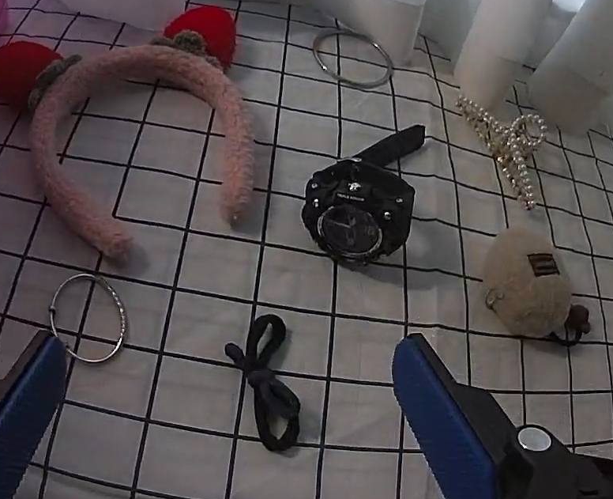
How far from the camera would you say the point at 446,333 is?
0.304m

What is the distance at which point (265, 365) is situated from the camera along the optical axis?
0.262 metres

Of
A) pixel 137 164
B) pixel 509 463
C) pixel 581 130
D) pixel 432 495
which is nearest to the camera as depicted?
pixel 509 463

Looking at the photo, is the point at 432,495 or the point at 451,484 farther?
the point at 432,495

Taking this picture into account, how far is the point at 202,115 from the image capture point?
1.103 feet

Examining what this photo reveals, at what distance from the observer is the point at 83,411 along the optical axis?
230 mm

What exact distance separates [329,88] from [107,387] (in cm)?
28.0

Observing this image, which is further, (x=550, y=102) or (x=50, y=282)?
(x=550, y=102)

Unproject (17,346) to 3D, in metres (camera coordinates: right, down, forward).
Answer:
(-0.159, 0.058, 0.234)

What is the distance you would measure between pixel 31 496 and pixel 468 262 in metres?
0.312

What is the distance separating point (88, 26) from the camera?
13.95 inches

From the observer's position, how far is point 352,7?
38.8cm

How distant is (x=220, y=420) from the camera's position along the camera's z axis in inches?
9.79

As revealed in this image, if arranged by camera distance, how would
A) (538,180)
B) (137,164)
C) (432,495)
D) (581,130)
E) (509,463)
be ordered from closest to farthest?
(509,463), (432,495), (137,164), (538,180), (581,130)

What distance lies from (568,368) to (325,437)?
19.4 cm

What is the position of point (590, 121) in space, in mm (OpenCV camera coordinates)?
(296, -121, 423)

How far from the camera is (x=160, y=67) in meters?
0.321

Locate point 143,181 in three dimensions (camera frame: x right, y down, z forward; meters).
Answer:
(-0.106, -0.044, 0.301)

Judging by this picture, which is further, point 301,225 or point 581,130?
point 581,130

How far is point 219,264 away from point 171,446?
0.366ft

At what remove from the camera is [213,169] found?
0.319m

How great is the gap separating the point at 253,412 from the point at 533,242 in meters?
0.212

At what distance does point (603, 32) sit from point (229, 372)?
40.5cm
